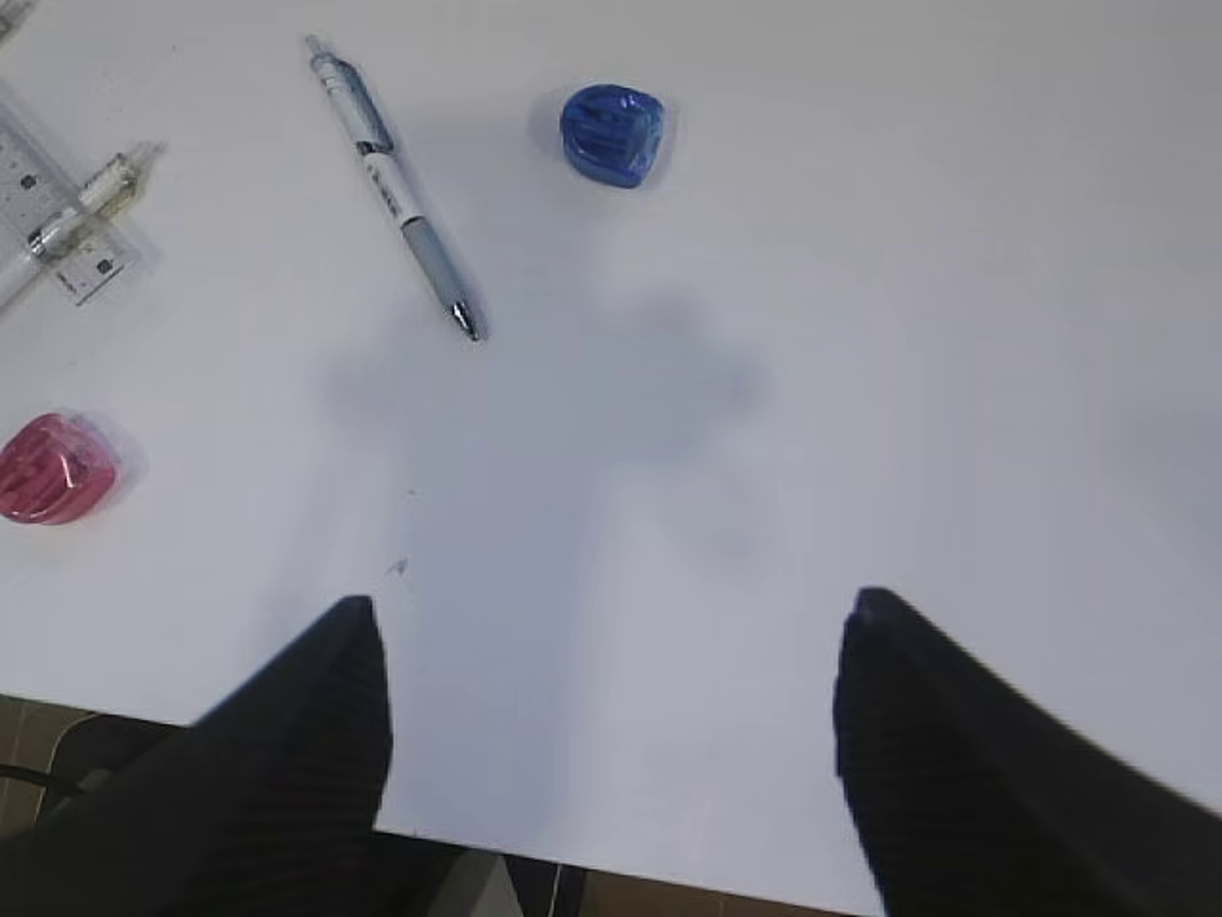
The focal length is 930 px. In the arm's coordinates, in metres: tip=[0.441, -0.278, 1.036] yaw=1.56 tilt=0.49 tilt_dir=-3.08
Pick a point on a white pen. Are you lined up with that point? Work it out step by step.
White pen: at (340, 81)
Going straight down, the gripper lands at: (618, 524)
Error right in the picture ≈ -0.114 m
Error up in the picture ≈ 0.185 m
Picture right, in the arm's axes = (cos(yaw), sin(yaw)) = (cos(1.56), sin(1.56)) = (0.011, 1.000)
Picture up, in the arm's axes = (-sin(yaw), cos(yaw)) = (-1.000, 0.011)
Move = error right · picture right + error up · picture up = -0.114 · (0.011, 1.000) + 0.185 · (-1.000, 0.011) = (-0.186, -0.112) m
Goal = tip + move = (0.441, -0.278) + (-0.186, -0.112) = (0.255, -0.390) m
Length of the move = √((-0.186)² + (-0.112)²) = 0.217 m
Lined up (within 0.02 m)? 0.217 ≥ 0.02, so no
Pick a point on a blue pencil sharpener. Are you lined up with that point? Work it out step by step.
Blue pencil sharpener: at (608, 123)
Going straight down, the gripper lands at: (618, 524)
Error right in the picture ≈ -0.003 m
Error up in the picture ≈ 0.163 m
Picture right, in the arm's axes = (cos(yaw), sin(yaw)) = (cos(1.56), sin(1.56)) = (0.011, 1.000)
Picture up, in the arm's axes = (-sin(yaw), cos(yaw)) = (-1.000, 0.011)
Move = error right · picture right + error up · picture up = -0.003 · (0.011, 1.000) + 0.163 · (-1.000, 0.011) = (-0.163, -0.001) m
Goal = tip + move = (0.441, -0.278) + (-0.163, -0.001) = (0.278, -0.279) m
Length of the move = √((-0.163)² + (-0.001)²) = 0.163 m
Lined up (within 0.02 m)? 0.163 ≥ 0.02, so no
